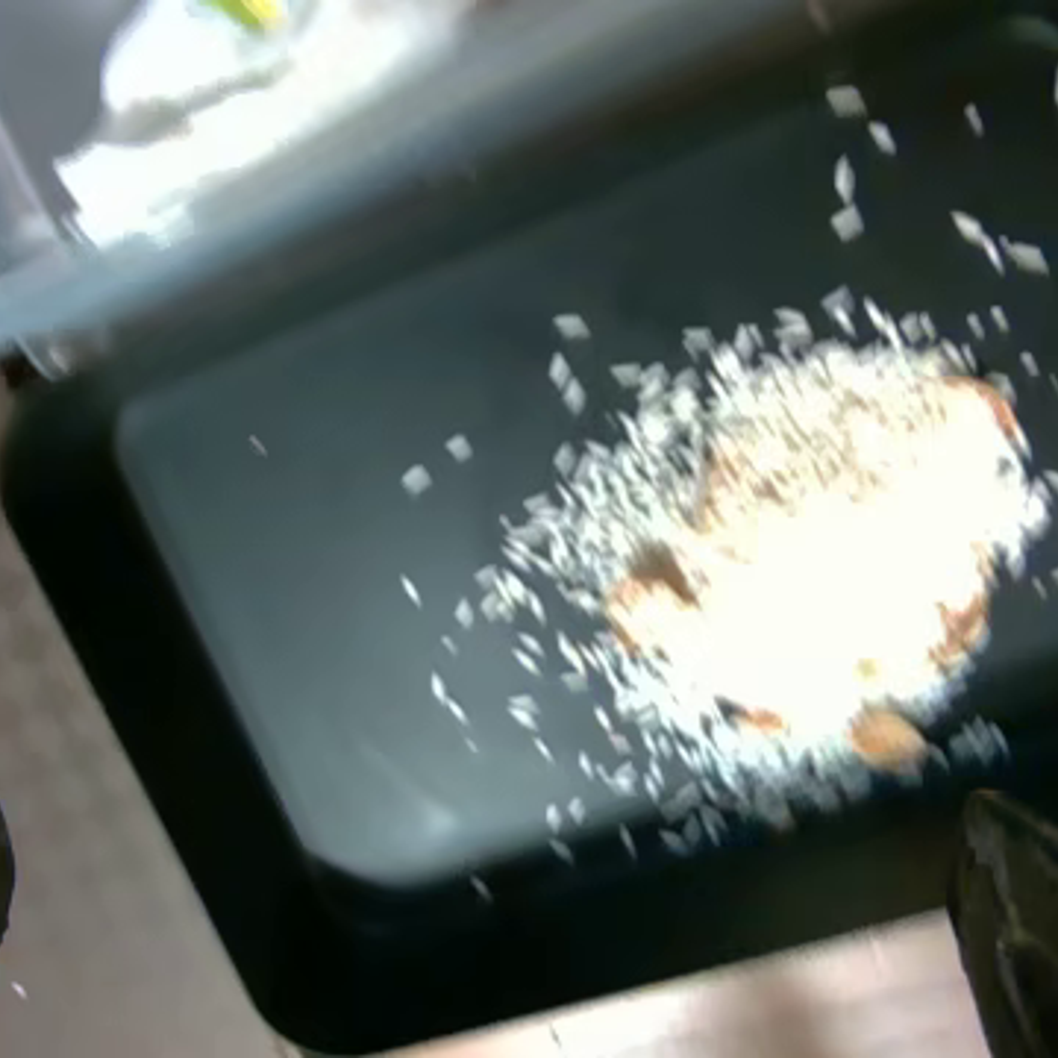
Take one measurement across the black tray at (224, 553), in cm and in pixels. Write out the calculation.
Physical size ≈ 20.1 cm
Opposite edges: (595, 110), (813, 937)
Size in pixels = √((813 - 595)² + (937 - 110)²) = 855 px
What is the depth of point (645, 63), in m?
0.21
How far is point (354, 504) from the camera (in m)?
0.25
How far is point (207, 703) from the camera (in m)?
0.26
